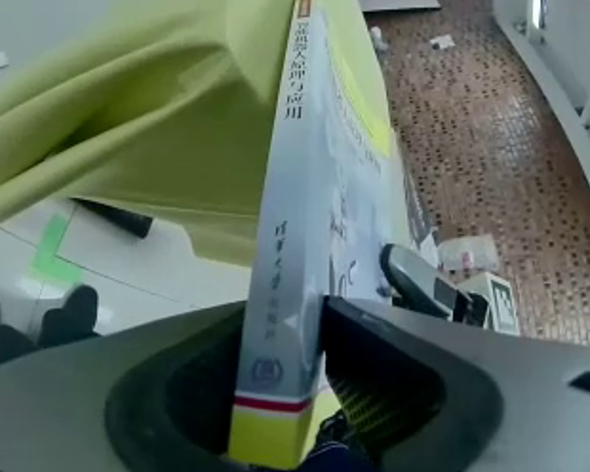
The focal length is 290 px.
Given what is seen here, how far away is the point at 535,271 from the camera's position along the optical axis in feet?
6.864

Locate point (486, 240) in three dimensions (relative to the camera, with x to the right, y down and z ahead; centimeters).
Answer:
(161.5, 10.6, 223.1)

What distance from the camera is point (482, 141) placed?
8.654ft

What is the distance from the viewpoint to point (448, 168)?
2.713m

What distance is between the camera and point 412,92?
3182 millimetres

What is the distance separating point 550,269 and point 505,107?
186.4 centimetres

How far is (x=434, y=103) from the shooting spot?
301.1 centimetres

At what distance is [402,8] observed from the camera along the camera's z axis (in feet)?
11.653

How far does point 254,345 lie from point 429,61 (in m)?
4.340

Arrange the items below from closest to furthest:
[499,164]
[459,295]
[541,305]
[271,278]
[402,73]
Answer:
[271,278] < [459,295] < [541,305] < [499,164] < [402,73]

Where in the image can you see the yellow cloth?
(153, 77)

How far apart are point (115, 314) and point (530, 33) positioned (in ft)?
16.674

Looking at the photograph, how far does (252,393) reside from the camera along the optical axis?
8.9 centimetres

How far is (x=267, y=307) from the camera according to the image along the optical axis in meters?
0.095

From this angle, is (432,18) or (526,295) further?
(432,18)

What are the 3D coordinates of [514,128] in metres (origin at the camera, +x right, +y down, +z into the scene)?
(2.403, -1.038, 2.517)

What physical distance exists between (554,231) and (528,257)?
0.372 m
